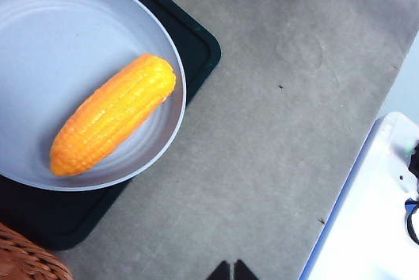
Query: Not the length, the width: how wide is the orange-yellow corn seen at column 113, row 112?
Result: 2 in
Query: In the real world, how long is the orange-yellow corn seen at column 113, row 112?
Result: 5 in
